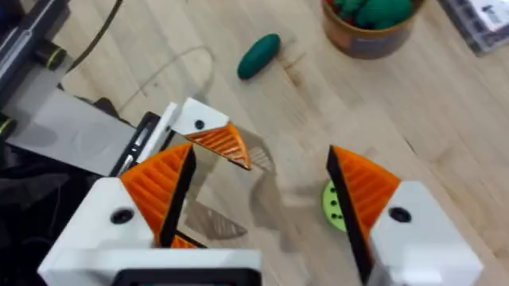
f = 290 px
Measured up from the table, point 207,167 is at zero inches.
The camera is nineteen inches above the table.
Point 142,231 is fifteen inches above the table.
